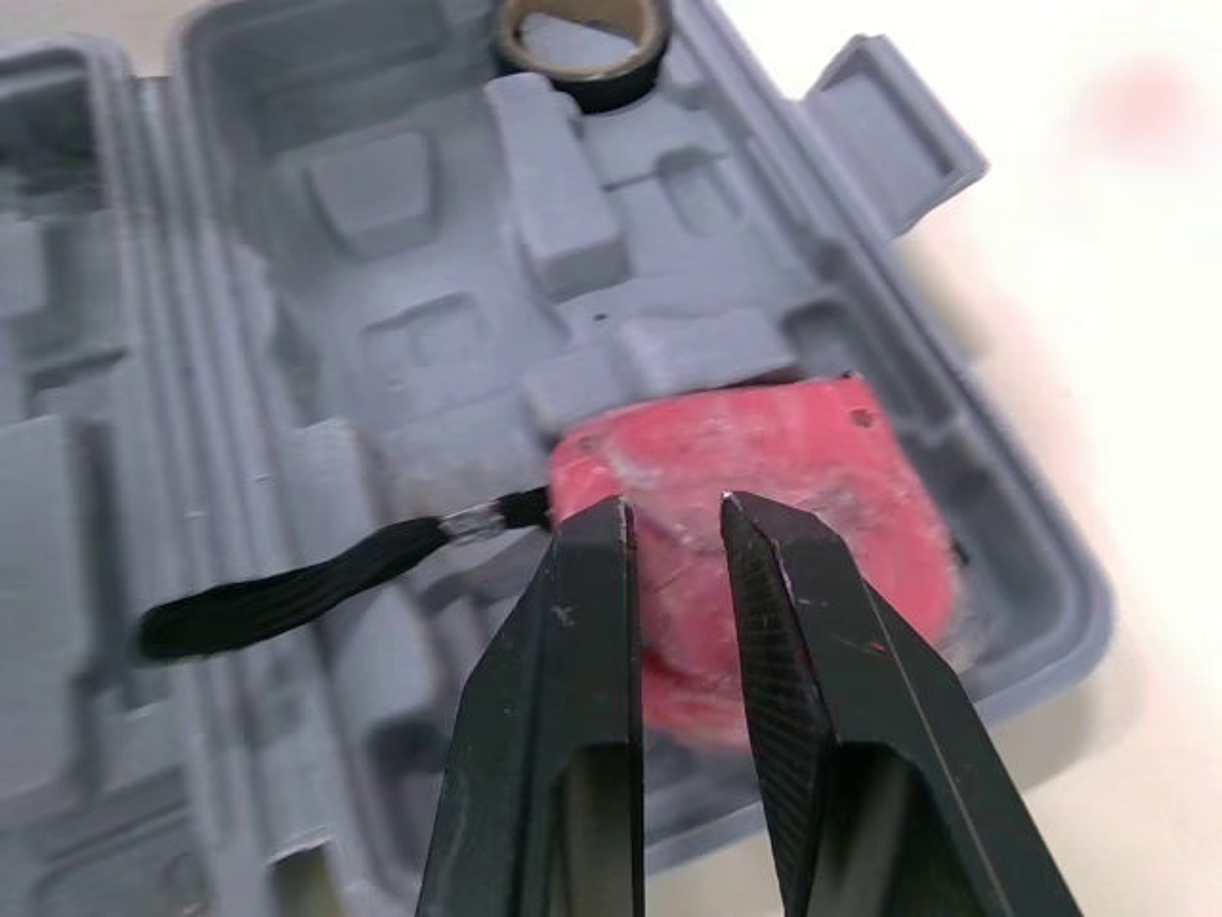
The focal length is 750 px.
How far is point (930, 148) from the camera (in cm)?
13.4
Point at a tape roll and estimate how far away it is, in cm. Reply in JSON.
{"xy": [608, 86], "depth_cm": 16.8}
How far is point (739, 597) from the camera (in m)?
0.09
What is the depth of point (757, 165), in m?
0.16
